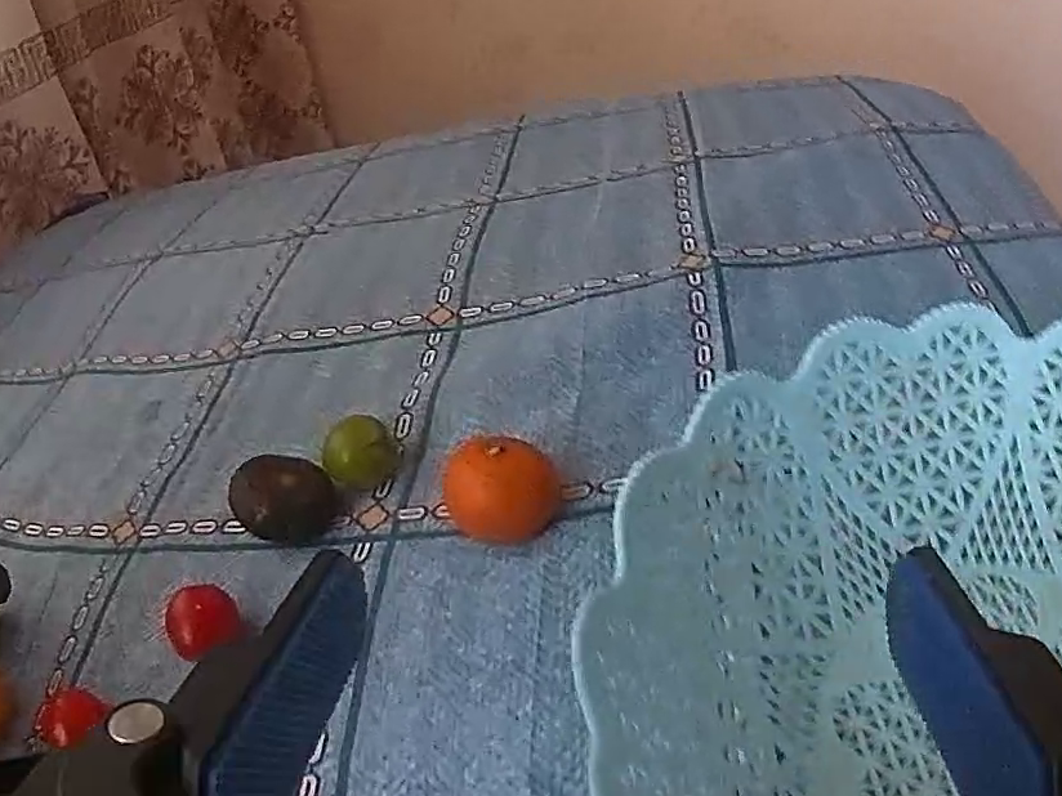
the orange fruit at 502,493 how wide
Roughly is fine. Say it as you would aloud.
four centimetres
The orange fruit at 502,493 is how far from the camera? Roughly is fine. Say it as you would aloud.
twenty-five centimetres
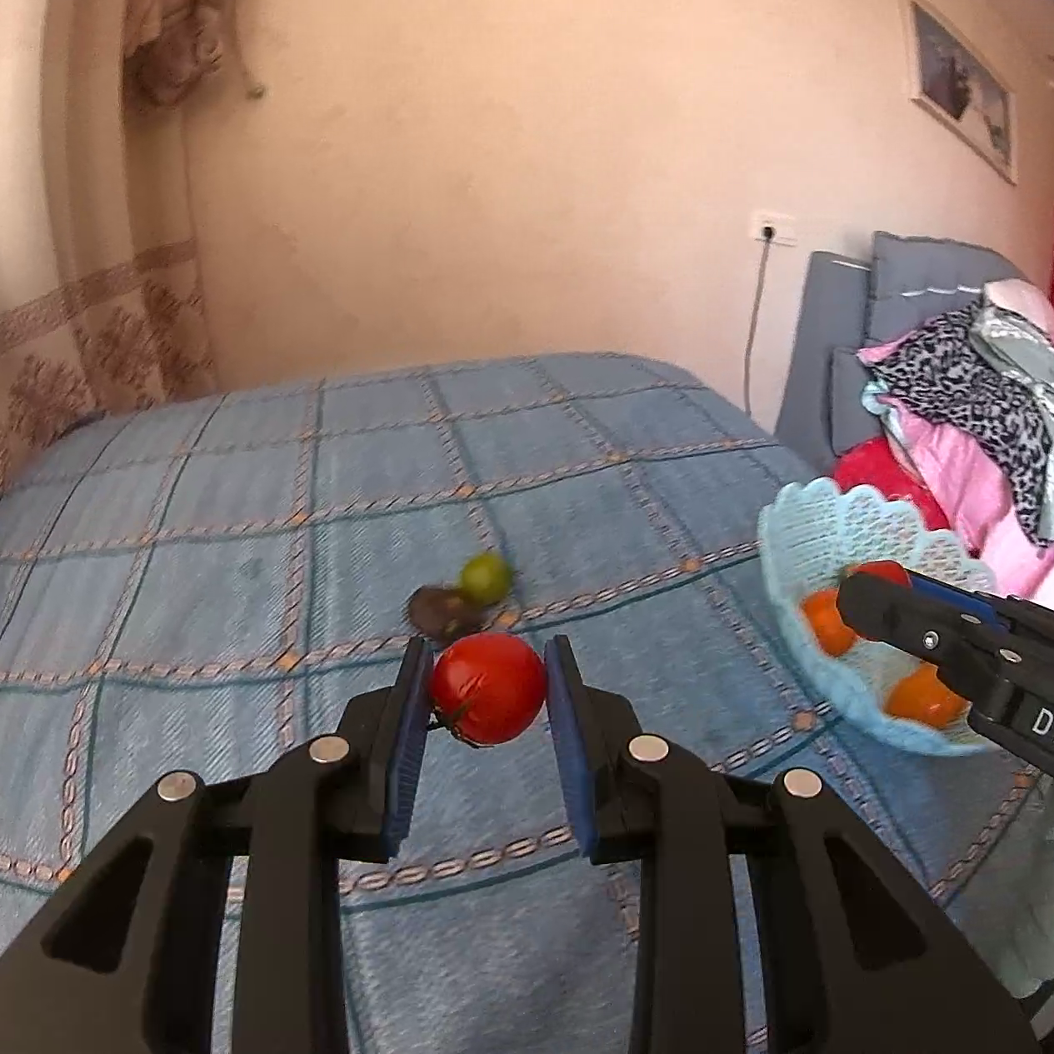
The blue bedspread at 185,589 is how far from the camera? Roughly is fine. Say it as you would aloud.
twenty-nine centimetres
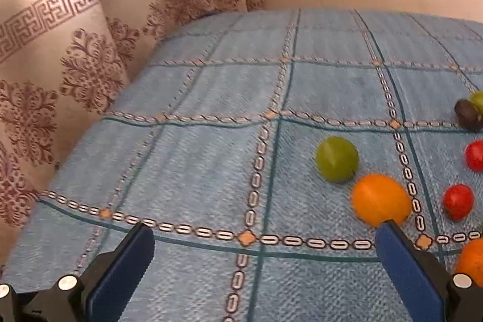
The blue bedspread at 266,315 is how far from the camera? Roughly is fine. Say it as you would aloud.
fourteen centimetres
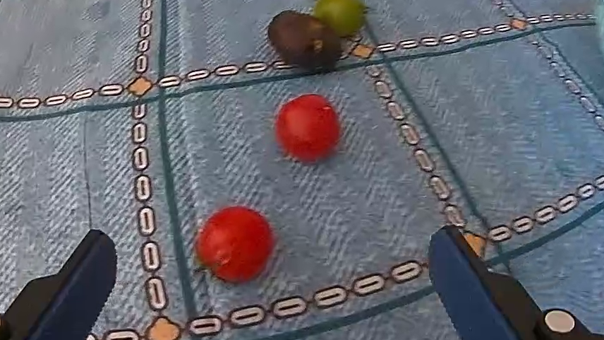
The red tomato at 235,238 is how far from the camera? Roughly is fine. Say it as you would aloud.
fourteen centimetres
